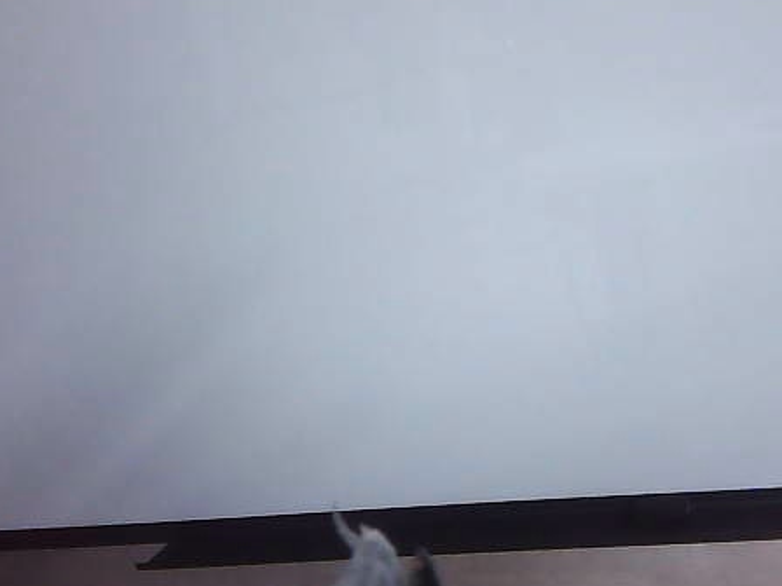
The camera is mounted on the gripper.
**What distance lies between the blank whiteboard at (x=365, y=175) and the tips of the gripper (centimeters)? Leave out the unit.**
33.5

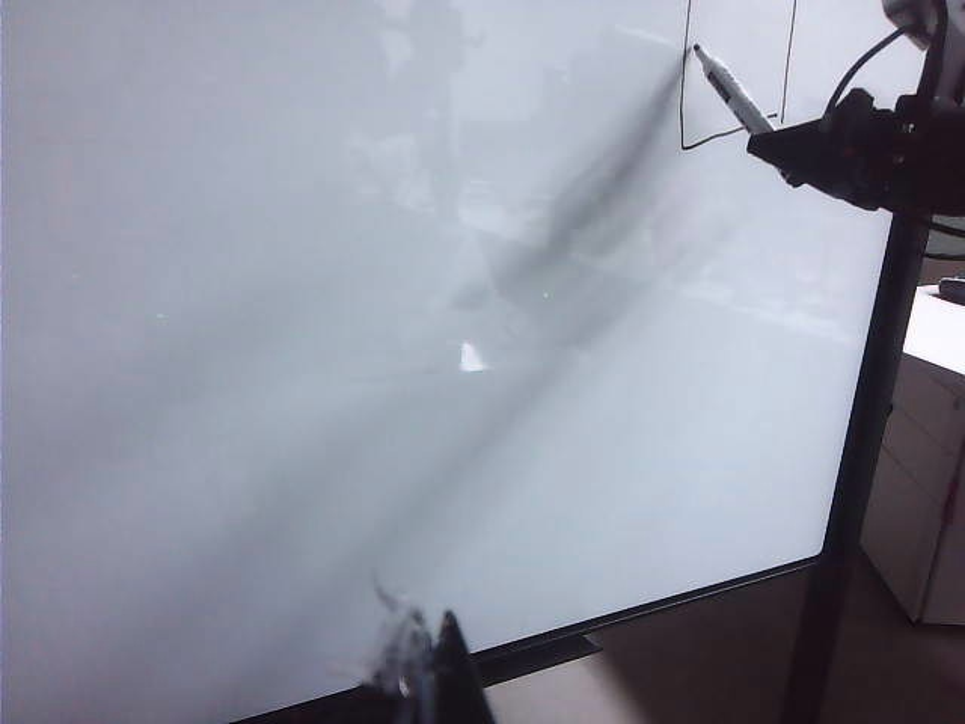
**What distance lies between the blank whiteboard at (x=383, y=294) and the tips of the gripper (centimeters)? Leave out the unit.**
40.2

